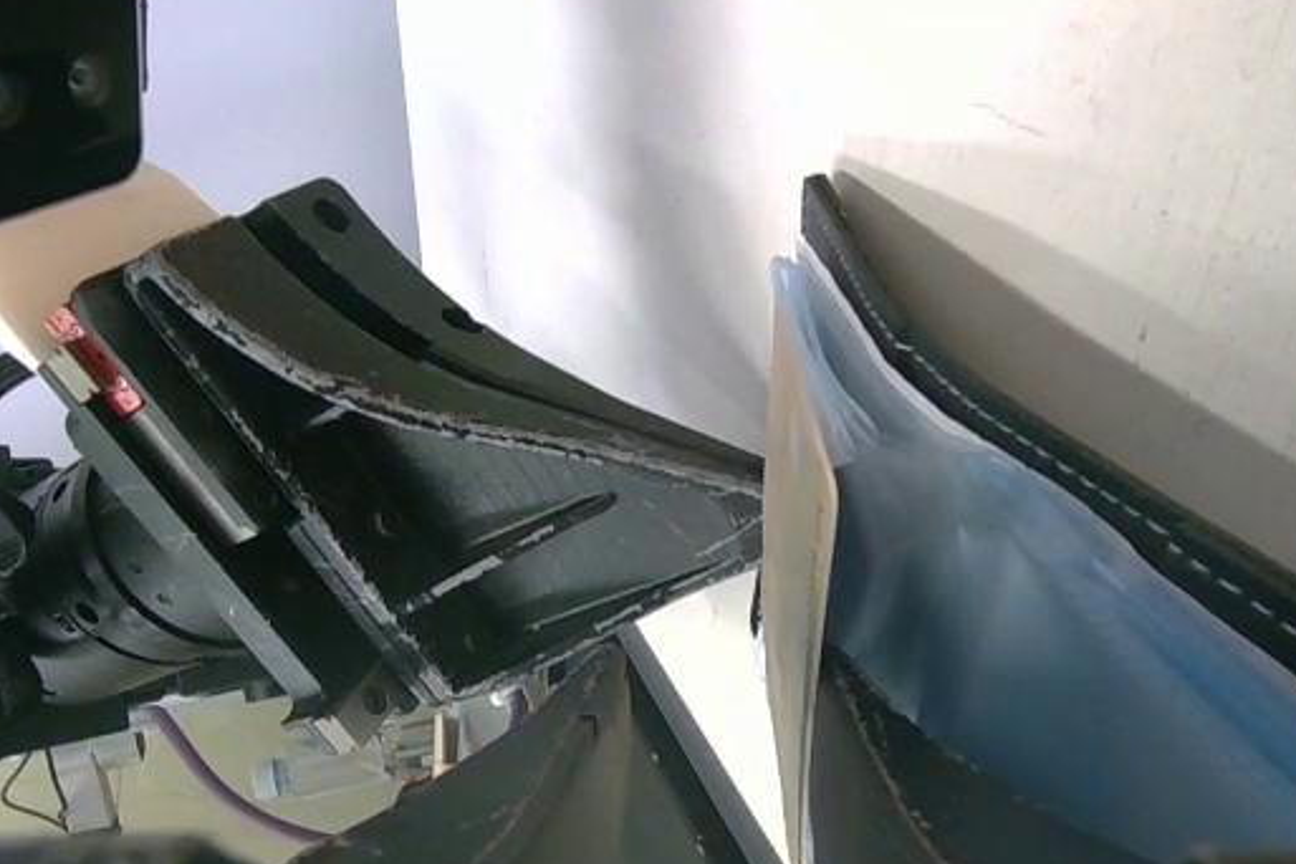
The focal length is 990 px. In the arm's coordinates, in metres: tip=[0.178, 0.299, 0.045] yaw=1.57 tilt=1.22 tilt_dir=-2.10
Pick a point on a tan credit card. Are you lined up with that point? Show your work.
Tan credit card: at (802, 483)
Where the gripper would land, going straight down: (925, 618)
Gap right in the image ≈ 0.013 m, ignoring height (the point only appears left of the landing spot because of the viewpoint)
Gap up in the image ≈ 0.032 m
Image right, in the arm's axes = (cos(yaw), sin(yaw)) = (cos(1.57), sin(1.57)) = (0.001, 1.000)
Image up, in the arm's axes = (-sin(yaw), cos(yaw)) = (-1.000, 0.001)
Move = gap right × image right + gap up × image up = 0.013 × (0.001, 1.000) + 0.032 × (-1.000, 0.001) = (-0.032, 0.013) m
New position = tip + move = (0.178, 0.299) + (-0.032, 0.013) = (0.146, 0.312) m
Distance to move = √((-0.032)² + 0.013²) = 0.035 m
Lined up (within 0.02 m)? 0.035 ≥ 0.02, so no
